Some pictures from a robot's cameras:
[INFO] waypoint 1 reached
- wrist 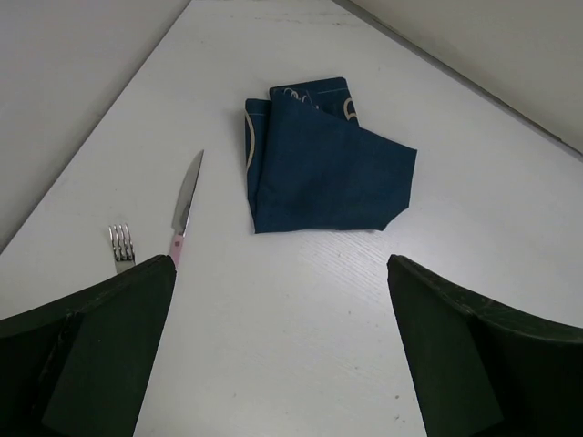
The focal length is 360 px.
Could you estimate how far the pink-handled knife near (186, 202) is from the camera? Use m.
Seen from the camera, the pink-handled knife near (186, 202) lies at a depth of 0.473 meters.

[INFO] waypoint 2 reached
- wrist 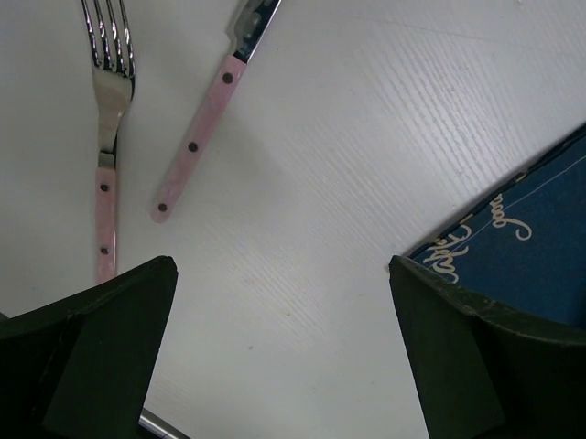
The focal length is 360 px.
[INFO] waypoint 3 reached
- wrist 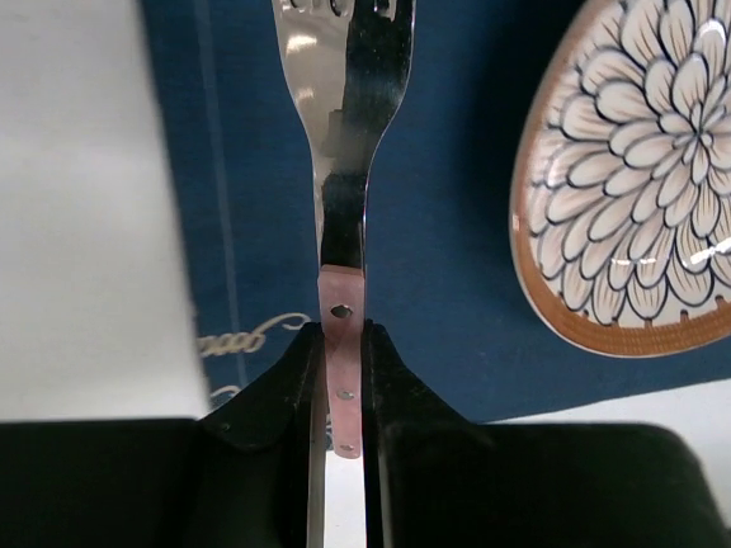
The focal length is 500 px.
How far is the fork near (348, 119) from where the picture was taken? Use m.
In this image, the depth of the fork near (348, 119) is roughly 0.098 meters.

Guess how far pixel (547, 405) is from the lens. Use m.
Pixel (547, 405) lies at roughly 0.305 meters from the camera.

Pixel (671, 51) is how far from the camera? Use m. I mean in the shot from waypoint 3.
Pixel (671, 51) has a depth from the camera of 0.188 meters.

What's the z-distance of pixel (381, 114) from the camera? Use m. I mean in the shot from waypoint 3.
Measured from the camera, pixel (381, 114) is 0.098 meters away.

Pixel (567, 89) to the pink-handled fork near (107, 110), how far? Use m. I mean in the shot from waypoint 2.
The pink-handled fork near (107, 110) lies at a distance from pixel (567, 89) of about 0.281 meters.

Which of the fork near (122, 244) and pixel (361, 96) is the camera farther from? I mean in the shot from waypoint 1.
Of the fork near (122, 244) and pixel (361, 96), the one with the larger depth is pixel (361, 96).

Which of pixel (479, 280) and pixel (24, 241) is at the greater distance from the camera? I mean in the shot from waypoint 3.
Comparing how far pixel (479, 280) and pixel (24, 241) are from the camera, the farther is pixel (479, 280).

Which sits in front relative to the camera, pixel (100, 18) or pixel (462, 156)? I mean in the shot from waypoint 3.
Of pixel (100, 18) and pixel (462, 156), the one in front from the camera's view is pixel (100, 18).

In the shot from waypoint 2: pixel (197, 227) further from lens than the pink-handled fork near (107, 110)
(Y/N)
Y

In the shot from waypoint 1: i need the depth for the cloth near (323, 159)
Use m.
Judging by eye, the cloth near (323, 159) is 0.481 meters from the camera.

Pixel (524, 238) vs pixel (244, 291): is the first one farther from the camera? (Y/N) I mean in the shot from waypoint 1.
Y

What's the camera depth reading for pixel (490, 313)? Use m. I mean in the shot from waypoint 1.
The depth of pixel (490, 313) is 0.083 meters.

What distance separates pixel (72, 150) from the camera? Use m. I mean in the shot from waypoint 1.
Pixel (72, 150) sits 0.464 meters from the camera.

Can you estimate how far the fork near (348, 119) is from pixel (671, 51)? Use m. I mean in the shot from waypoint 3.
distance from pixel (671, 51) to the fork near (348, 119) is roughly 0.160 meters

